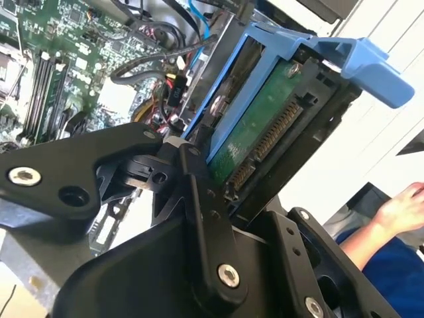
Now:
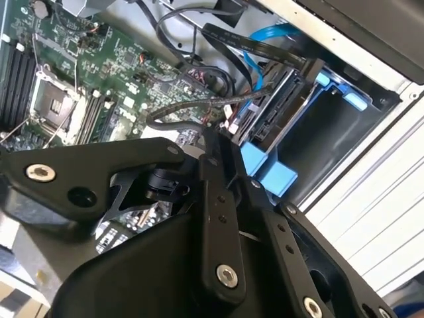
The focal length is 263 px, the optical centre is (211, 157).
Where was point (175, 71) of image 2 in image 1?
[125, 28]
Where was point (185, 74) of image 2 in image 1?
[136, 31]
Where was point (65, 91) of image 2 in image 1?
[9, 54]
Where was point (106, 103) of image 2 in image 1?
[57, 65]
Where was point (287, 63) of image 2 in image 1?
[225, 8]
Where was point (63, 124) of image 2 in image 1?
[12, 92]
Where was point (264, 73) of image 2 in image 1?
[210, 25]
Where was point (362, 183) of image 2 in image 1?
hidden
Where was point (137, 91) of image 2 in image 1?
[88, 51]
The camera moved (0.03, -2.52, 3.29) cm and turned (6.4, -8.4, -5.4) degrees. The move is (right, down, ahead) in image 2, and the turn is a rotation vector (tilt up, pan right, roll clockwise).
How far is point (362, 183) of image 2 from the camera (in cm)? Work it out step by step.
In image 1: hidden, so can't triangulate
Depth by eye ≈ 36.0 cm
